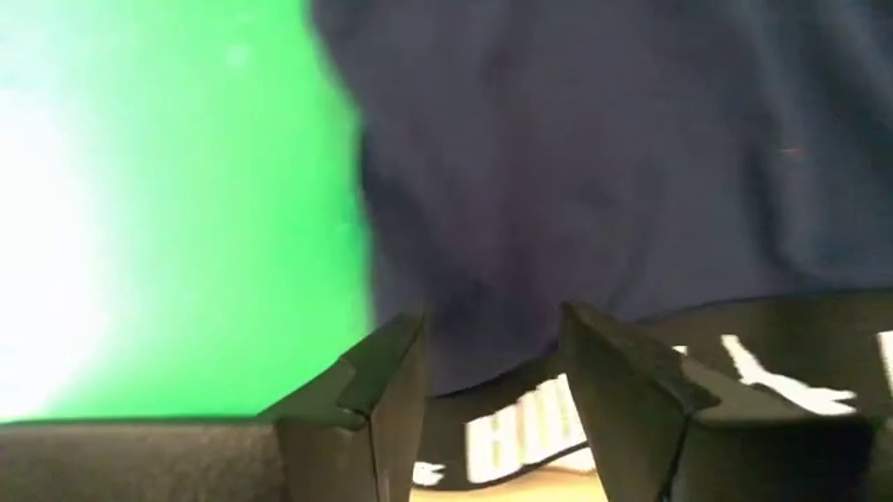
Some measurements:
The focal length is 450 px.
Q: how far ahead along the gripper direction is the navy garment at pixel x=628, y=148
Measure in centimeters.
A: approximately 4.6 centimeters
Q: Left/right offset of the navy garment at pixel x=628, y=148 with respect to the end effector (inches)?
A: 1.8 inches right
